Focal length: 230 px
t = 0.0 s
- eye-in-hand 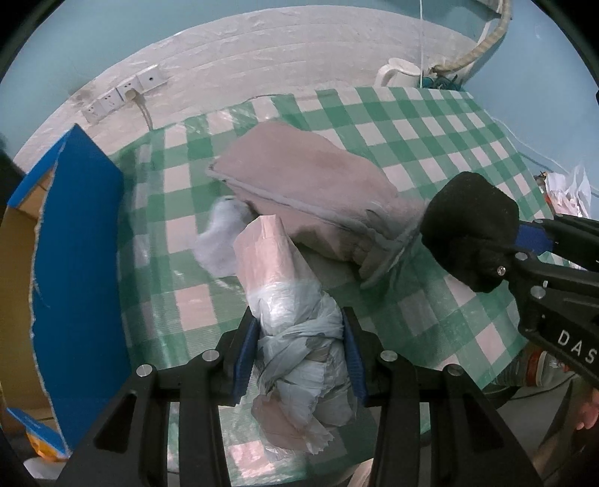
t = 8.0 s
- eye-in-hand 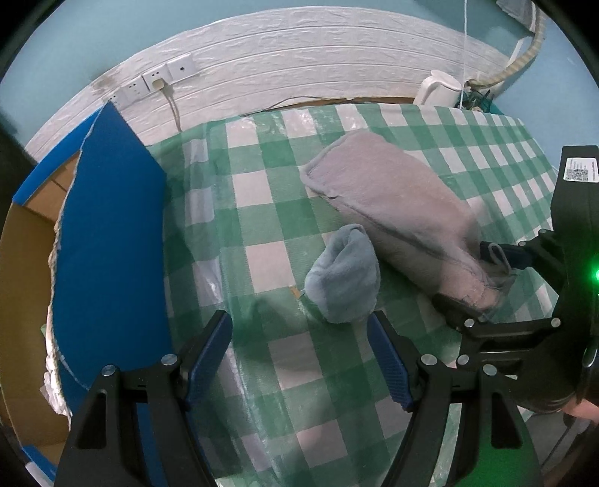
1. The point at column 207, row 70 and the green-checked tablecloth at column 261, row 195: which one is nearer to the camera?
The green-checked tablecloth at column 261, row 195
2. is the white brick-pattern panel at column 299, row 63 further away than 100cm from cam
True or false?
False
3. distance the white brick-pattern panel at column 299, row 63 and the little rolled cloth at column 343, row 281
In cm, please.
74.0cm
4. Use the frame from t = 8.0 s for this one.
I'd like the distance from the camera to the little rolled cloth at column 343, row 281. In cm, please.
12.7cm
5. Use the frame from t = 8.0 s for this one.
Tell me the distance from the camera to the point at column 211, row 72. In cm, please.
50.6cm
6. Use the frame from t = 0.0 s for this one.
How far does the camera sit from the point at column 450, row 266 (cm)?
11.6cm
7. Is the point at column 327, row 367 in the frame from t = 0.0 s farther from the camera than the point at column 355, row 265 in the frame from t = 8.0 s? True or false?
False
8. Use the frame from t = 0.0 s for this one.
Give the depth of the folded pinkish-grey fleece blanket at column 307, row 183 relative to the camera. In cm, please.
19.0cm
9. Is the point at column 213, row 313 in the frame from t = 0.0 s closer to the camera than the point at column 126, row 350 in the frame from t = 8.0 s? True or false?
False
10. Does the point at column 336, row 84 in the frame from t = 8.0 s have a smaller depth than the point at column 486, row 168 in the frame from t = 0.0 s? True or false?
False
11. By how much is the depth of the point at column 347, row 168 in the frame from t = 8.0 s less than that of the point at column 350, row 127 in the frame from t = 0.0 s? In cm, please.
7.1cm
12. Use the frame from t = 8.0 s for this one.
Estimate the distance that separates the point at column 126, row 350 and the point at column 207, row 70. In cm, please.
74.4cm
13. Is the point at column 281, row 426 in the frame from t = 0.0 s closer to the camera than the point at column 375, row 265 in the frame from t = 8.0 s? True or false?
True
